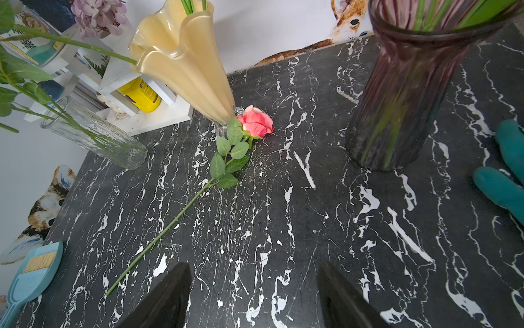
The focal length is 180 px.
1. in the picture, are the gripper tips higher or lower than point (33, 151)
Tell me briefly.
In the picture, the gripper tips appear lower than point (33, 151).
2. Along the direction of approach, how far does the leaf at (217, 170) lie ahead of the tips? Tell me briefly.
28.2cm or so.
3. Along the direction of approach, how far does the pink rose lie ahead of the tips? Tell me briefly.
30.7cm or so.
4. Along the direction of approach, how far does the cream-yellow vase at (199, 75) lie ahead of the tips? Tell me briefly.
24.9cm or so.
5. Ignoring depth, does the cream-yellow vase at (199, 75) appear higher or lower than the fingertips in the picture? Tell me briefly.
In the picture, the cream-yellow vase at (199, 75) appears higher than the fingertips.
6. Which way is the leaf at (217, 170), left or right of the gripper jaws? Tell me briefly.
Left, that's it.
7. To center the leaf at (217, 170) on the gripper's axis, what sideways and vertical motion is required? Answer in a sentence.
It's 8.6cm to the left and 9.3cm down in the gripper's frame.
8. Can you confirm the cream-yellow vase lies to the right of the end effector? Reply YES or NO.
NO.
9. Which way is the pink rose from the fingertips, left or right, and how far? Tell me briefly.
Roughly 0.1cm to the left for the pink rose.
